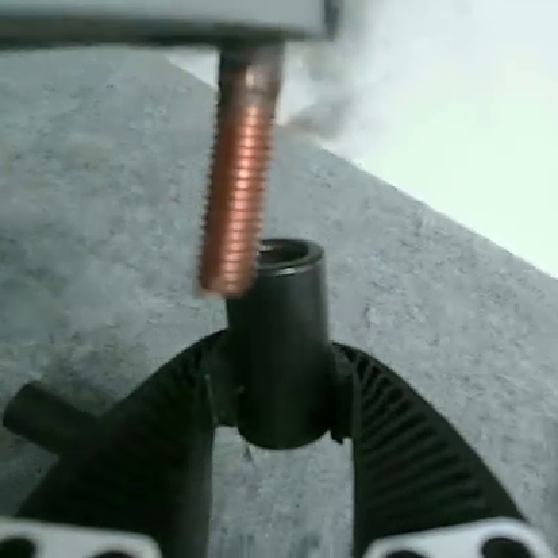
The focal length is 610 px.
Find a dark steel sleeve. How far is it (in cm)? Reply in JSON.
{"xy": [283, 361], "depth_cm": 11.0}
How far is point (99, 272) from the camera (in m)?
0.284
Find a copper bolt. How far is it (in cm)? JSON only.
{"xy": [250, 70], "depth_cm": 8.6}
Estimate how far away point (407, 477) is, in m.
0.087
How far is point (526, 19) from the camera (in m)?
0.389
